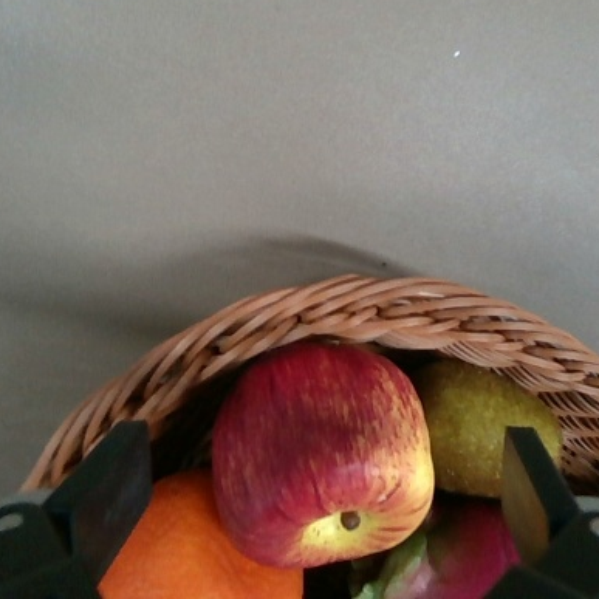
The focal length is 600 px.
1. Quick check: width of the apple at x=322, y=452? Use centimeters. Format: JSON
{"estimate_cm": 6.7}
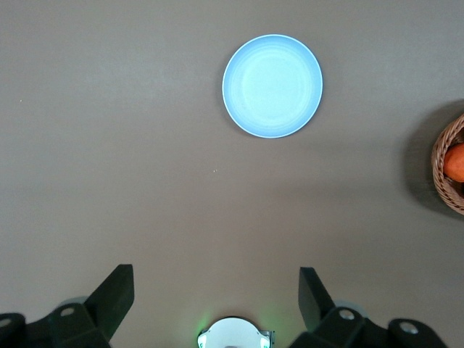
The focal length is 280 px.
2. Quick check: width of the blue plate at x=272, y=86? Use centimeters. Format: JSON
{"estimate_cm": 20.0}
